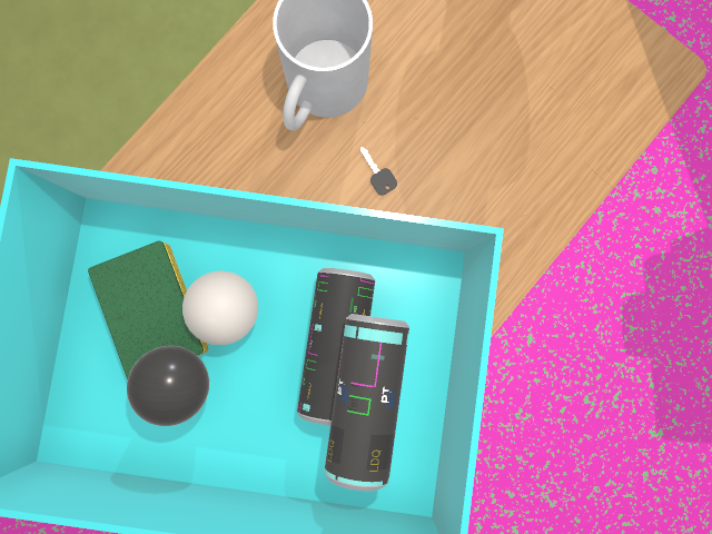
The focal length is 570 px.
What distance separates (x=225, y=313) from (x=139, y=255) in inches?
4.32

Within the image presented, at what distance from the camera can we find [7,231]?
435 millimetres

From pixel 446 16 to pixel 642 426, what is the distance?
44.5 cm

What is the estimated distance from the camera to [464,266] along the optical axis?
21.34 inches

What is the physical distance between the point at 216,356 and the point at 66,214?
0.616 feet

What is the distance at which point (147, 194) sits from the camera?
477 mm

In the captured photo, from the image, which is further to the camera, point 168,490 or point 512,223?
point 512,223

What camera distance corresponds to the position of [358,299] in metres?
0.496

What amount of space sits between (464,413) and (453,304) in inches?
4.80

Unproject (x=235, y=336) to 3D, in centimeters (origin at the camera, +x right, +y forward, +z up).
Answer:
(-10.4, 49.2, -6.0)

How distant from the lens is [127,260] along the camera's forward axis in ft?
1.704

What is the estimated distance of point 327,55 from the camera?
0.565 metres

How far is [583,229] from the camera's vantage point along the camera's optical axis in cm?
55.8

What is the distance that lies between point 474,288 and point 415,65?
0.240m

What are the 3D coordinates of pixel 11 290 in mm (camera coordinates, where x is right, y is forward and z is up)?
(-273, 451, -19)

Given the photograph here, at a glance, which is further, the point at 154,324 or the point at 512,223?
the point at 512,223

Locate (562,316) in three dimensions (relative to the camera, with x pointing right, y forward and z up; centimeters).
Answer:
(19.9, 55.0, -4.8)

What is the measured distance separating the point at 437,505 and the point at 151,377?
0.272 m

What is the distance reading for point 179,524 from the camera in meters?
0.428

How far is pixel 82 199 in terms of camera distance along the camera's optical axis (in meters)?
0.544
